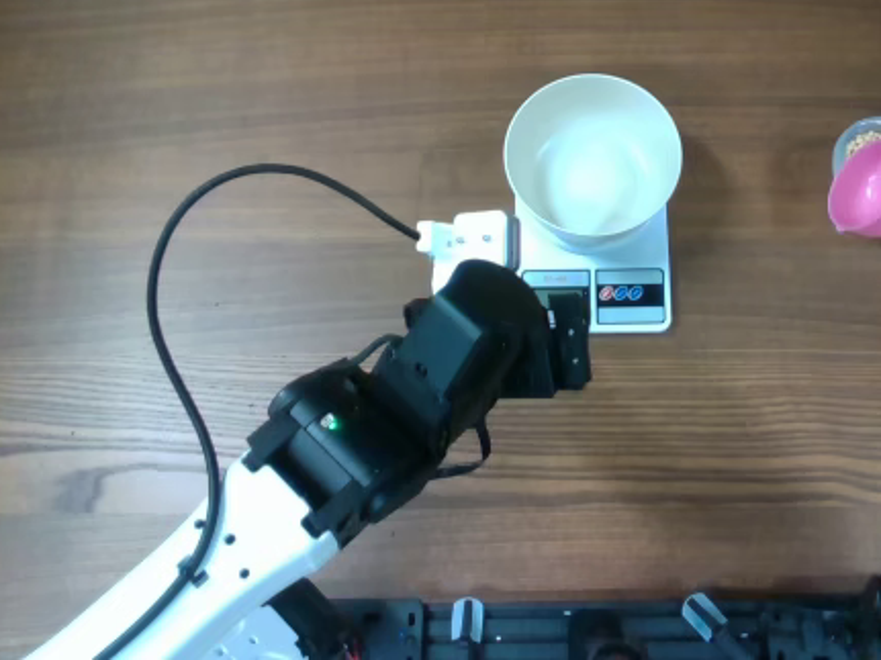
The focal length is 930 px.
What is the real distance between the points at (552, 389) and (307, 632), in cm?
25.6
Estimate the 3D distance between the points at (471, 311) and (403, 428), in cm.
8.4
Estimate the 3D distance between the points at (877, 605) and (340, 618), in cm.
40.7
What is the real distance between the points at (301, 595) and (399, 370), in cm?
27.9
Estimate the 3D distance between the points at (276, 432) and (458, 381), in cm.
10.1
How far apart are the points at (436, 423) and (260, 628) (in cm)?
25.5
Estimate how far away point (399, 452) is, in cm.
48.8
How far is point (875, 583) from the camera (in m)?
0.712
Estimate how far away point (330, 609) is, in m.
0.708
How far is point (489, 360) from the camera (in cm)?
52.0
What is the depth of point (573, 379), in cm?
64.5
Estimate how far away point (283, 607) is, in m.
0.677
